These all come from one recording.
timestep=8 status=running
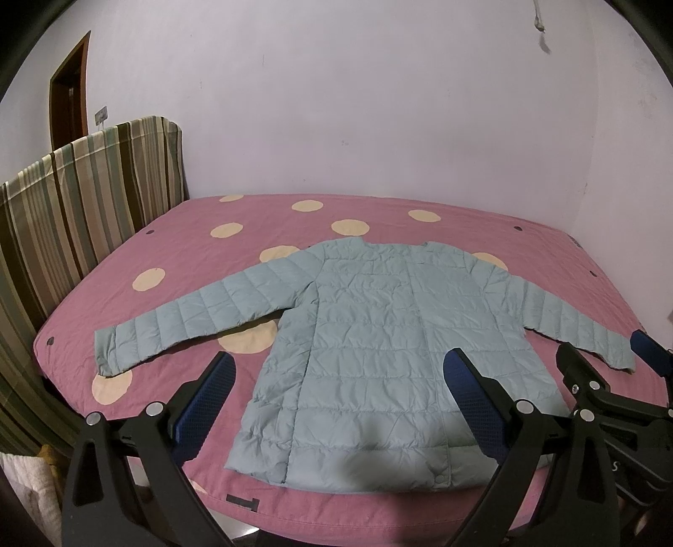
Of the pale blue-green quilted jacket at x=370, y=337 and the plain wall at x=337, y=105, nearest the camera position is the pale blue-green quilted jacket.
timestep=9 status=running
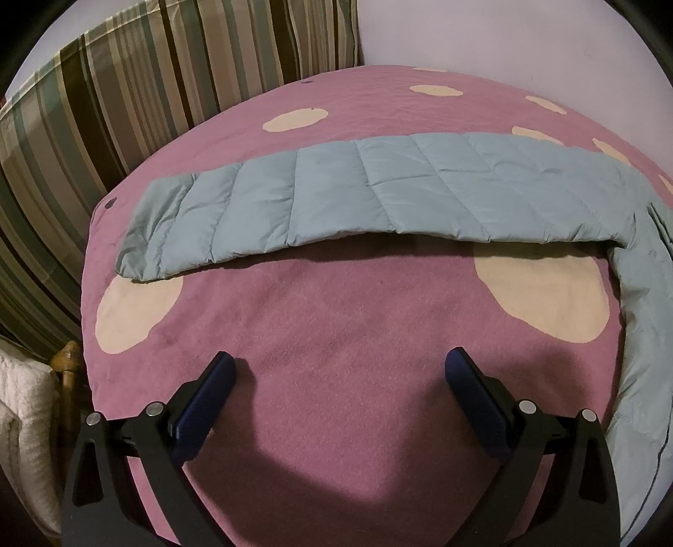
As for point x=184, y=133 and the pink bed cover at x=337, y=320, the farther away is point x=184, y=133.
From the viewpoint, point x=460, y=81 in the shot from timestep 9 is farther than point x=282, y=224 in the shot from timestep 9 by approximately 269 millimeters.
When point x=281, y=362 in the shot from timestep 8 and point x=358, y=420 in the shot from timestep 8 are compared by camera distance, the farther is point x=281, y=362 in the shot from timestep 8.
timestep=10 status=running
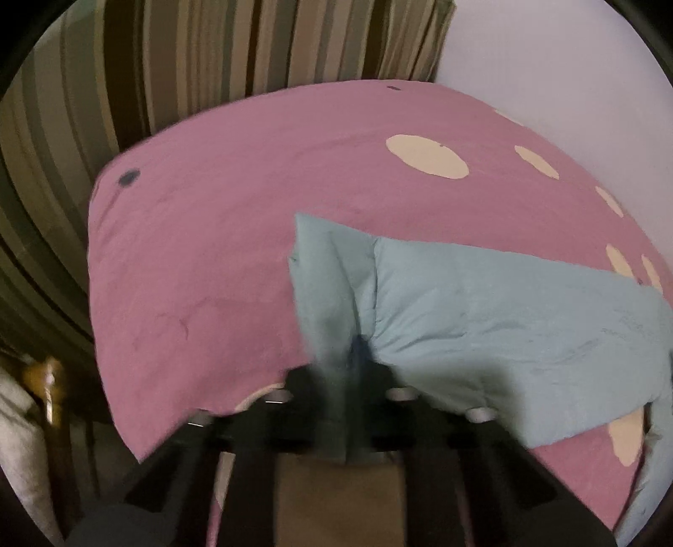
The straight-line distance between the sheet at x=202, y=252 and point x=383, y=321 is 119 millimeters.
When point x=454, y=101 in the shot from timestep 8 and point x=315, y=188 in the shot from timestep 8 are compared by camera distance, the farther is point x=315, y=188 in the shot from timestep 8.
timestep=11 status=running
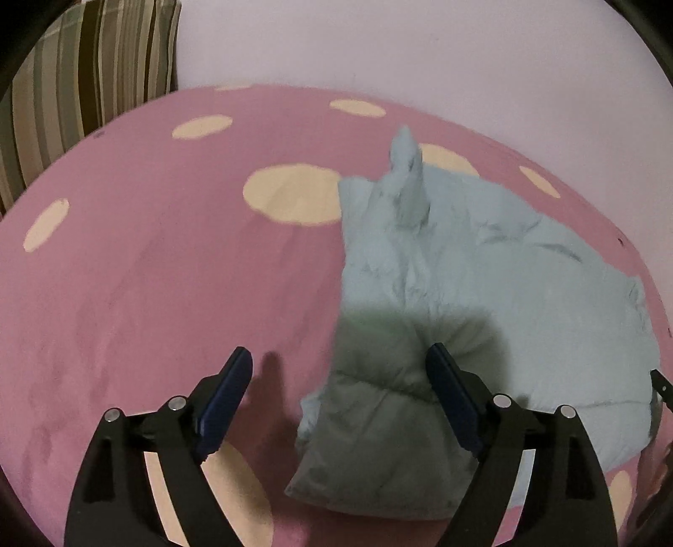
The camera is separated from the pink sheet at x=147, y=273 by 145 millimeters.
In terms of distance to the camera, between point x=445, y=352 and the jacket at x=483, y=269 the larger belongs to the jacket at x=483, y=269.
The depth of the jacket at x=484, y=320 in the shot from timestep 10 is 124 millimeters.
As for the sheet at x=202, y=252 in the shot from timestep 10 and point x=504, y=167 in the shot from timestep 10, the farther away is point x=504, y=167 in the shot from timestep 10.
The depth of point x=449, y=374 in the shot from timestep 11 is 90 millimeters.
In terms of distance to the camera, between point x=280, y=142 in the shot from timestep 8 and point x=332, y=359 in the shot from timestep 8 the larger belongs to point x=280, y=142 in the shot from timestep 8.
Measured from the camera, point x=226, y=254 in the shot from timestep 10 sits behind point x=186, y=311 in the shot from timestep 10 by 24 millimeters.
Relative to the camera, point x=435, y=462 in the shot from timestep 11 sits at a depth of 89 millimeters.
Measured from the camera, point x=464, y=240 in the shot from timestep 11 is 176 millimeters away.
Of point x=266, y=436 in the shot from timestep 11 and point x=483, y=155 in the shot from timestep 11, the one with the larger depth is point x=483, y=155 in the shot from timestep 11.
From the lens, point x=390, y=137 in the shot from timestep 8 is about 778 millimeters away.
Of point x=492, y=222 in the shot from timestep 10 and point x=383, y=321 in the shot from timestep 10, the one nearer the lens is point x=383, y=321 in the shot from timestep 10.
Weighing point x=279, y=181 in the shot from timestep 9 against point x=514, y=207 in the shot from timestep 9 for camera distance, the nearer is point x=514, y=207 in the shot from timestep 9.
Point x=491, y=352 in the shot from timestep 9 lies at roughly 93 millimeters from the camera.
